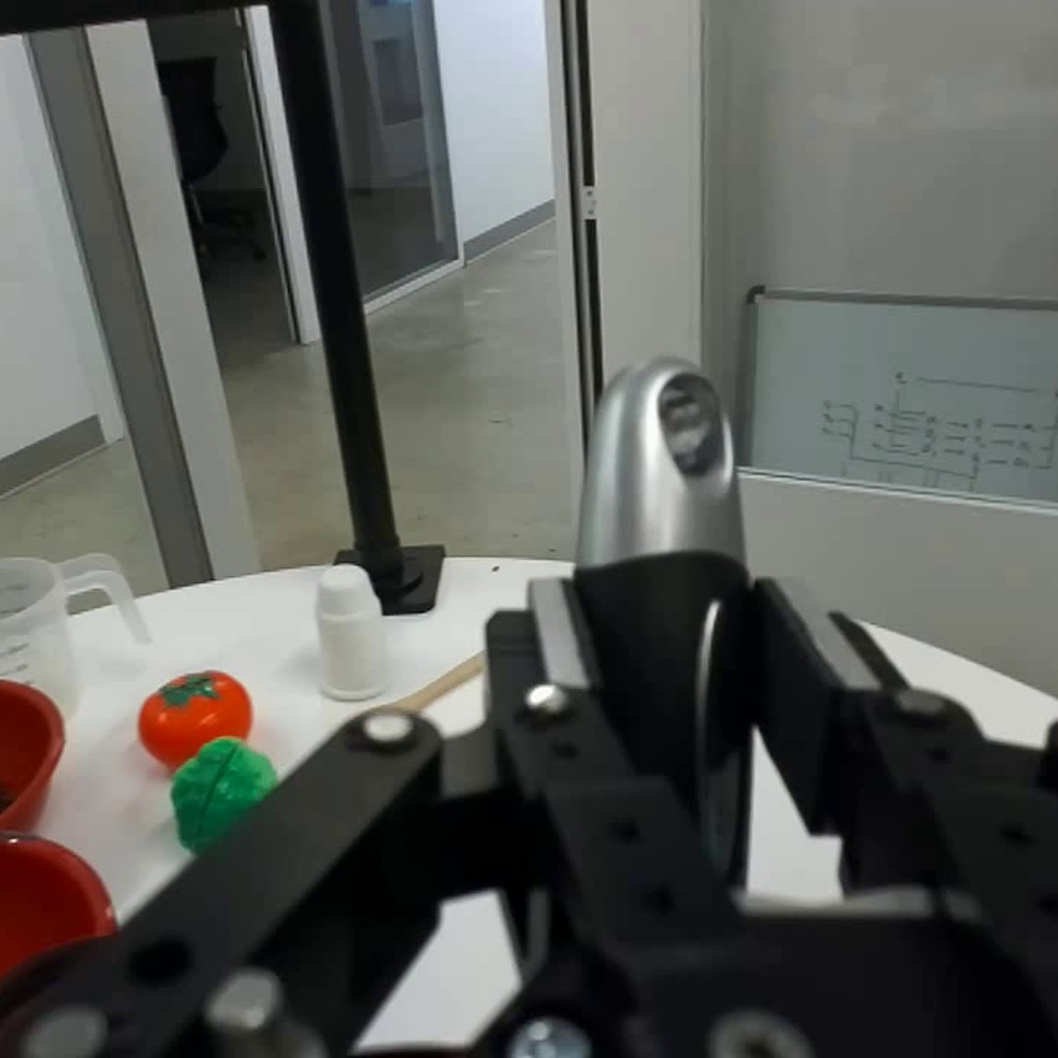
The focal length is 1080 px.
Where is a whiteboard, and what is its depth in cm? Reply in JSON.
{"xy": [951, 394], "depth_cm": 173.2}
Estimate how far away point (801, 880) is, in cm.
46.9
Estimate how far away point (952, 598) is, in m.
1.80
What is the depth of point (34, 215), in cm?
264.5
